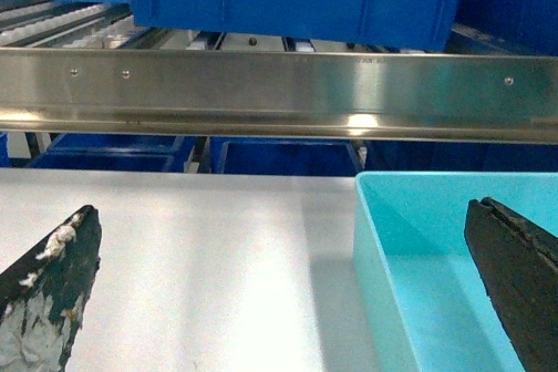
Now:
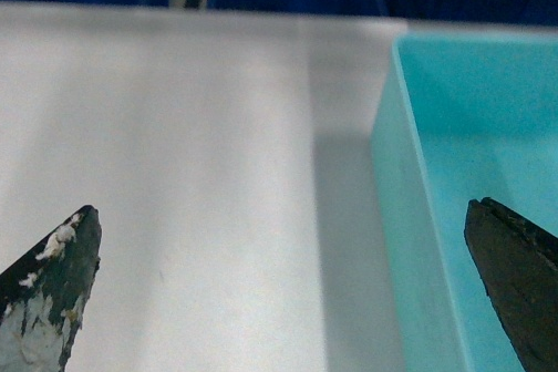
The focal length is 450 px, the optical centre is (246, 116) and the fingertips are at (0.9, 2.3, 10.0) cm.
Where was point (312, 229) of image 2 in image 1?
[313, 327]
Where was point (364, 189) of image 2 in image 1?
[352, 296]
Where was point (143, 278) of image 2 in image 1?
[180, 367]
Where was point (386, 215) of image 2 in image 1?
[370, 309]
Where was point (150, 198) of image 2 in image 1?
[180, 306]
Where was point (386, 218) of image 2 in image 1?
[370, 312]
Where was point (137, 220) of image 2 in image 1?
[172, 322]
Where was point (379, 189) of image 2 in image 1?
[363, 294]
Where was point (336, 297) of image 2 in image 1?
out of view
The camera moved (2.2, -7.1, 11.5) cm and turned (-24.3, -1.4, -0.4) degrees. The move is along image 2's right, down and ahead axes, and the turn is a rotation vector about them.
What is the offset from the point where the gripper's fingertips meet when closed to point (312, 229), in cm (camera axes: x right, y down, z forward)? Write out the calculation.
Same point in image 1: (313, 327)
Lens distortion: small
Without the rotation = (313, 327) rotated by (24.3, 1.4, 0.4) degrees = (317, 123)
Parallax in y = 123 - 229 = -106 px
Pixels from centre = 123 - 116 = 7 px
Depth = (focal length * move down - pixels from centre * move ahead) / parallax = (450 * (-7.1) - 7 * 11.5) / (-106) = (-3195 - 80.5) / (-106) = -3275.5 / (-106) = 30.9 cm
Right of the camera = (x - centre x) * depth / focal length = (312 - 246) * 30.9 / 450 = 4.5 cm
Down from the camera = (y - centre y) * depth / focal length = (229 - 116) * 30.9 / 450 = 7.8 cm
From the fingertips = (right, down, depth) - fingertips = (4.5, 7.8, 30.9) - (0.9, 2.3, 10.0) = (3.6, 5.5, 20.9) cm
Between the fingers? no
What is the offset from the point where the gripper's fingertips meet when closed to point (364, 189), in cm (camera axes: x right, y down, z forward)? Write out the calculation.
Same point in image 1: (352, 296)
Lens distortion: small
Without the rotation = (352, 296) rotated by (24.3, 1.4, 0.4) degrees = (355, 97)
Parallax in y = 97 - 189 = -92 px
Pixels from centre = 97 - 116 = -19 px
Depth = (focal length * move down - pixels from centre * move ahead) / parallax = (450 * (-7.1) - (-19) * 11.5) / (-92) = (-3195 - (-218.5)) / (-92) = -2976.5 / (-92) = 32.4 cm
Right of the camera = (x - centre x) * depth / focal length = (364 - 246) * 32.4 / 450 = 8.5 cm
Down from the camera = (y - centre y) * depth / focal length = (189 - 116) * 32.4 / 450 = 5.3 cm
From the fingertips = (right, down, depth) - fingertips = (8.5, 5.3, 32.4) - (0.9, 2.3, 10.0) = (7.6, 3.0, 22.4) cm
Between the fingers? no
